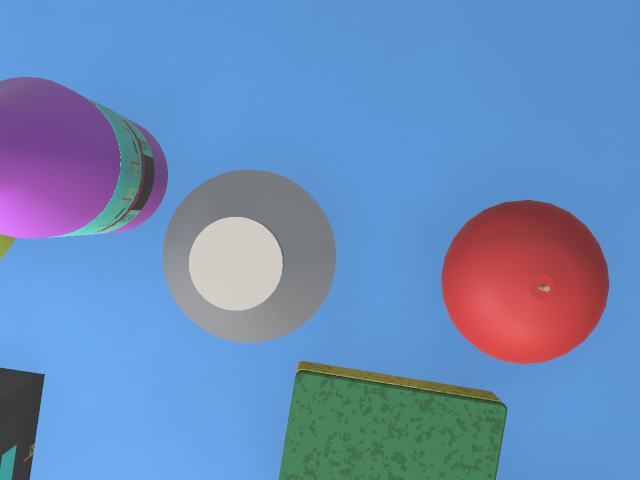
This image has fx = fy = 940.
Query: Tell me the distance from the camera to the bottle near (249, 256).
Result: about 30.0 cm
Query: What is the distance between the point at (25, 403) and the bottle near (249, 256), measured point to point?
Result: about 21.6 cm
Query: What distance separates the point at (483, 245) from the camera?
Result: about 42.7 cm
